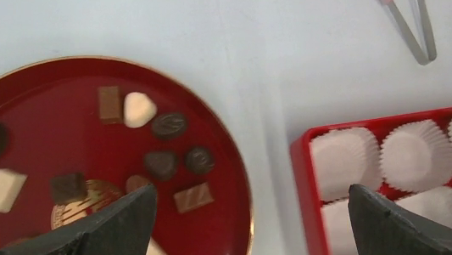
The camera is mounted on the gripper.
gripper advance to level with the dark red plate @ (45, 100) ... 164 millimetres
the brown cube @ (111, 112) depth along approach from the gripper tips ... 149 millimetres
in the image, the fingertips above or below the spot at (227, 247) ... above
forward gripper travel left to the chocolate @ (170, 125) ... 142 millimetres
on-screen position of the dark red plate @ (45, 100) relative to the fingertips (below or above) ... above
